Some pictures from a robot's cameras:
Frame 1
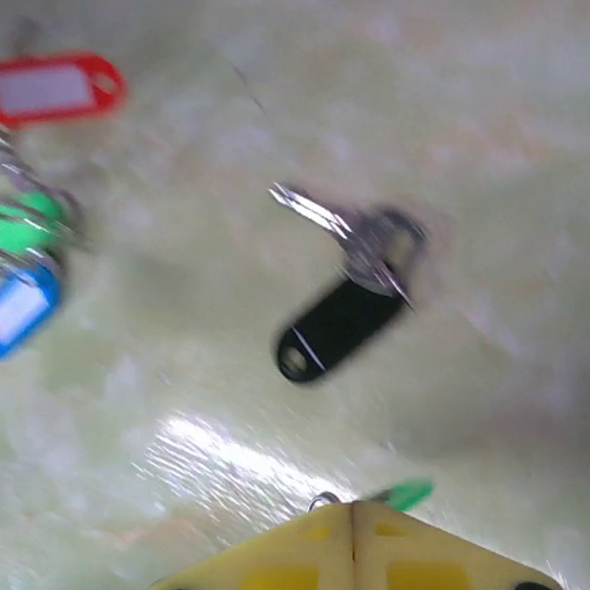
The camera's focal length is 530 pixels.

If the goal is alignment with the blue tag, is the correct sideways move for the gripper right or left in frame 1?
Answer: left
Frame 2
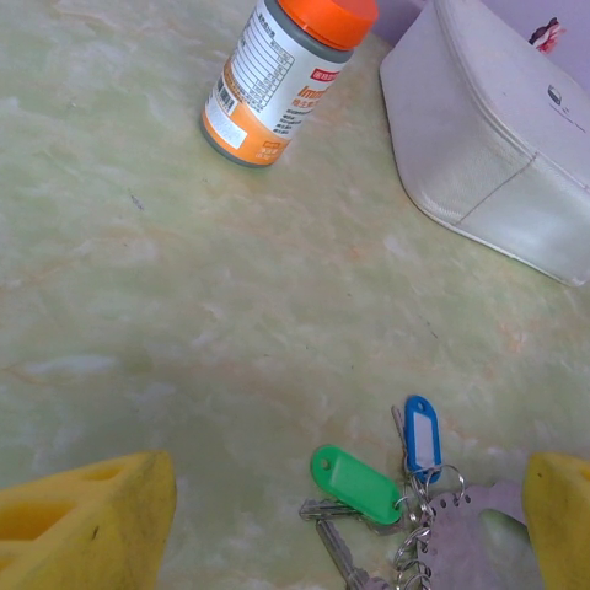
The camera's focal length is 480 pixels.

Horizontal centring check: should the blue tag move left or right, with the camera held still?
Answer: left
